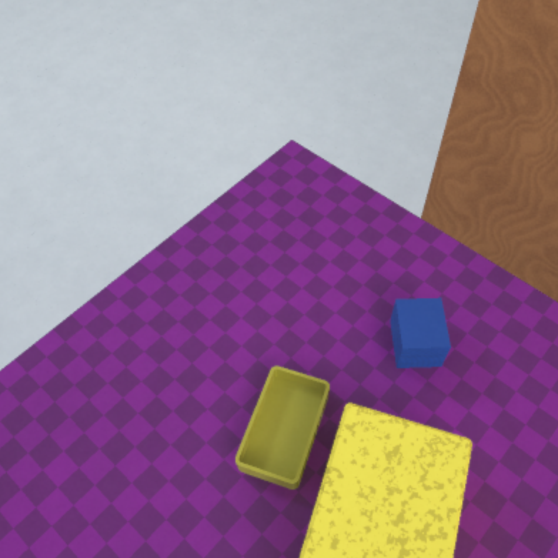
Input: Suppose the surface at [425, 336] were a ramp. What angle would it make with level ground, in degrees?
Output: 0
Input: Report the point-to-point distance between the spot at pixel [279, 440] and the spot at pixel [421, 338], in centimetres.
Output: 10.5
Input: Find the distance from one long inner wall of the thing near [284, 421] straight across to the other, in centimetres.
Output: 3.4
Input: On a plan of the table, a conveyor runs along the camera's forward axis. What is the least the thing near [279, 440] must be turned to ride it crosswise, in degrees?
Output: 70
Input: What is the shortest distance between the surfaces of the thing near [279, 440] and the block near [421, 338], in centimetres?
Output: 4.7
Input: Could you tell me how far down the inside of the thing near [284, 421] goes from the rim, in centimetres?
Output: 1.1
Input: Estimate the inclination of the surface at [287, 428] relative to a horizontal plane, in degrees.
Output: 0
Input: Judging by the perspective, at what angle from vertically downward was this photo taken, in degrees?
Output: 34
